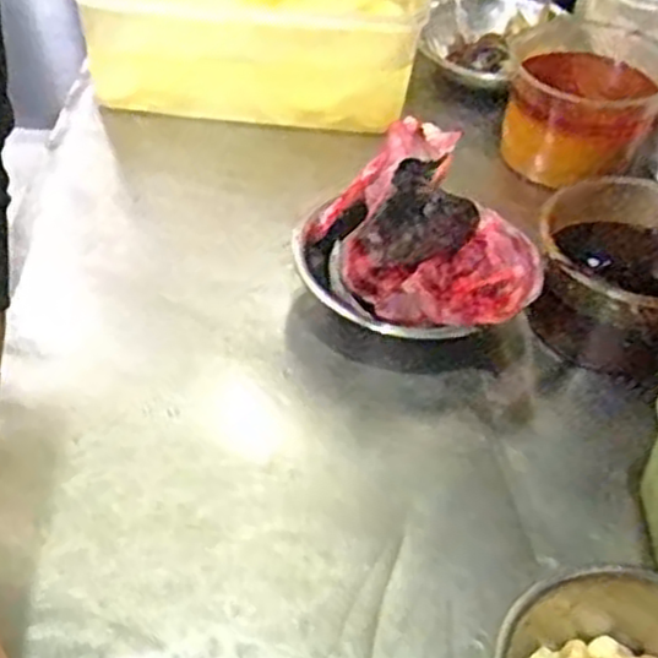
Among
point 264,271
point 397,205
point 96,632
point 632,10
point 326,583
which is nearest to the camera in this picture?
point 96,632

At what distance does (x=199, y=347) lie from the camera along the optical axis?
64.8 cm

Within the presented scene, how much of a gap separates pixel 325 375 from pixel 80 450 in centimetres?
18.4

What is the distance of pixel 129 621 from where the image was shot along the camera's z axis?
49.3 centimetres

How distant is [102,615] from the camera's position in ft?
1.61

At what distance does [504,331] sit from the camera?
687 mm

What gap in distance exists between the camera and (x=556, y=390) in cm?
66.2

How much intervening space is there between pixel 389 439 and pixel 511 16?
556mm

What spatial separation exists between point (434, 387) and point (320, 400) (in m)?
0.08

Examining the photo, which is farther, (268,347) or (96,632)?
(268,347)

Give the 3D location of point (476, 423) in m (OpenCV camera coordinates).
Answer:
(0.100, 0.065, 0.635)

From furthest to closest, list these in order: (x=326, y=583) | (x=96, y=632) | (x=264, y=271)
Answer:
(x=264, y=271) → (x=326, y=583) → (x=96, y=632)

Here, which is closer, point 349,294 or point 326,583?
point 326,583

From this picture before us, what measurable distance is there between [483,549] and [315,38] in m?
0.54

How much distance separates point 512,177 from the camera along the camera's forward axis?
87.2cm

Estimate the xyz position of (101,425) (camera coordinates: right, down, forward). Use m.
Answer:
(-0.153, 0.065, 0.593)

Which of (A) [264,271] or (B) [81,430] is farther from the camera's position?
(A) [264,271]

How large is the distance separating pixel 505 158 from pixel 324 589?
0.49 meters

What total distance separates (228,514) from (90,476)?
92 mm

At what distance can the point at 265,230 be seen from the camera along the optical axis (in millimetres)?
742

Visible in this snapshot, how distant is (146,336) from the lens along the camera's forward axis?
654 mm

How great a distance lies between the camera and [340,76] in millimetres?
865

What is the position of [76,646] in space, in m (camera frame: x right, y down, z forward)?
(-0.137, 0.173, 0.475)
